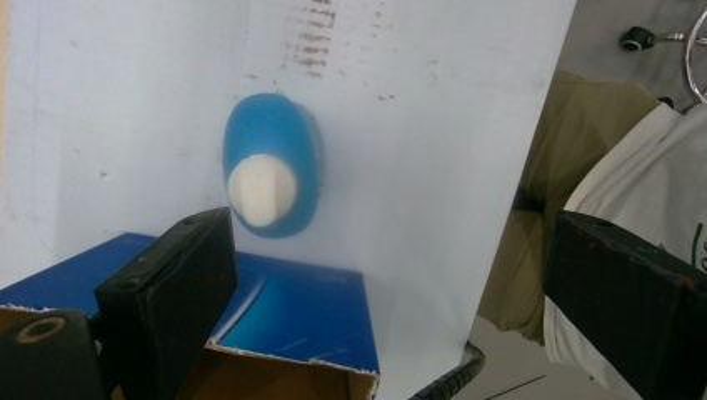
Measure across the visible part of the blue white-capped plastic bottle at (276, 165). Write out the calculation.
Physical size ~ 5.1 cm
Edge pixels: (224, 165), (317, 165)
Apparent size = 317 - 224 = 93 px
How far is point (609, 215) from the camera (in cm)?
46.3
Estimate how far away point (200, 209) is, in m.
0.37
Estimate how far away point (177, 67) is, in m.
0.34
